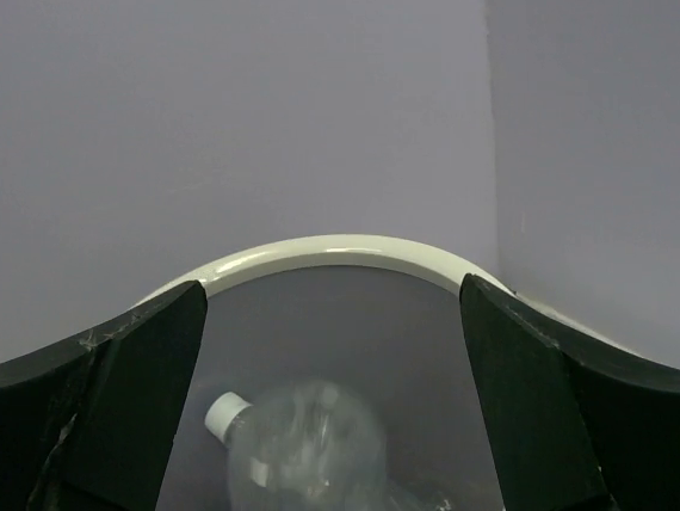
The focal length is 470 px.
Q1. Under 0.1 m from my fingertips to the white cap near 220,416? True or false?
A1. false

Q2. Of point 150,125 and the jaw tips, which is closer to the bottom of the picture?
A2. the jaw tips

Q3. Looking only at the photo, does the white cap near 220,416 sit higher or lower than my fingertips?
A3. lower

